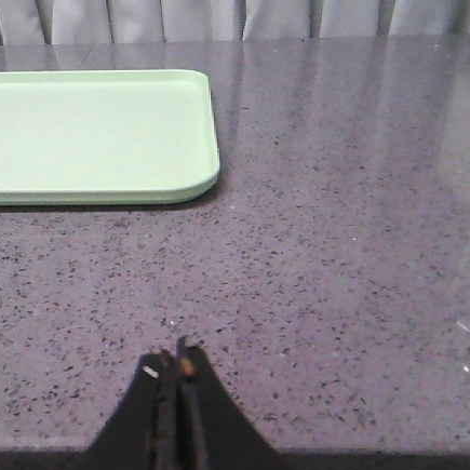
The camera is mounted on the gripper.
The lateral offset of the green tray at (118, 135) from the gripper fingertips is 1.6 inches left.
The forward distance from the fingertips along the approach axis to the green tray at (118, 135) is 12.2 inches.
